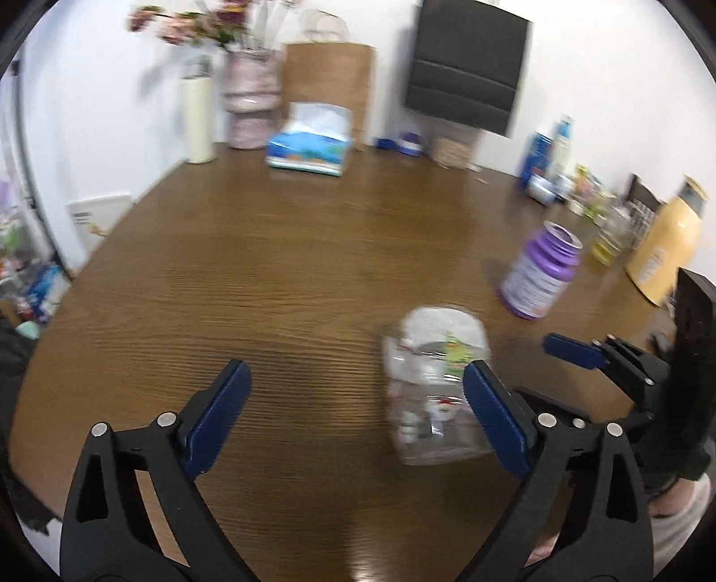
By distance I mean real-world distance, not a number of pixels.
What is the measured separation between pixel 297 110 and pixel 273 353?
0.47 m

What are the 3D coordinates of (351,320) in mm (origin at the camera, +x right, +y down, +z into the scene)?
(-4, 31, 242)

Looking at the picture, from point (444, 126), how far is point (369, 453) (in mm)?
651

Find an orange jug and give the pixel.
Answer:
(667, 251)

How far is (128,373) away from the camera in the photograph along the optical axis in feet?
0.54

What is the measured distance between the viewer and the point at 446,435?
13.0cm

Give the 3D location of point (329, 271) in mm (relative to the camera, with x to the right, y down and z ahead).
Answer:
(-28, -14, 283)

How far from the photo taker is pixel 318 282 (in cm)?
27.0

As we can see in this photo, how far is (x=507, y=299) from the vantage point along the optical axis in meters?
0.28

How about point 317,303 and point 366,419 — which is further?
point 317,303

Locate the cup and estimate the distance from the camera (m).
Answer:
[436,381], 0.146 m

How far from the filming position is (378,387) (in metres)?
0.20

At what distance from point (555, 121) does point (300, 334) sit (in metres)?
0.93

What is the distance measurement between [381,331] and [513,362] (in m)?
0.13

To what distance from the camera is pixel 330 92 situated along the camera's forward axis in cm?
50.7

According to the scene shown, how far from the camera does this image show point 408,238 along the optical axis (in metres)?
0.35

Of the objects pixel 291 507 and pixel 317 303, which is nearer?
pixel 291 507

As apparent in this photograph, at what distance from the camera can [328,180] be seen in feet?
1.49

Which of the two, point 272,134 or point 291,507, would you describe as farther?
point 272,134
